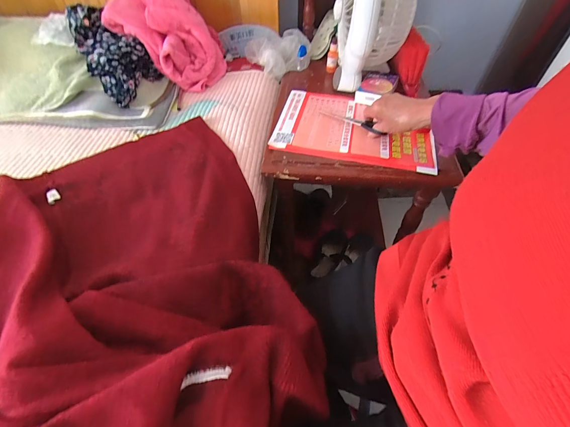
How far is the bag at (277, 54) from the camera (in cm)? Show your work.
Opposite edges: (245, 54), (308, 54)
Real size: about 15.7 cm
Size in pixels = 308 - 245 = 63 px
Focal length: about 290 px
Distance = focal length * real size / size in pixels = 290 * 15.7 / 63 = 72.3 cm
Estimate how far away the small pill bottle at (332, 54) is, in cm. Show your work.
Opposite edges: (334, 36), (331, 73)
Real size: about 8.8 cm
Size in pixels = sqrt((334 - 331)^2 + (73 - 36)^2) = 37 px
Distance = focal length * real size / size in pixels = 290 * 8.8 / 37 = 69.0 cm
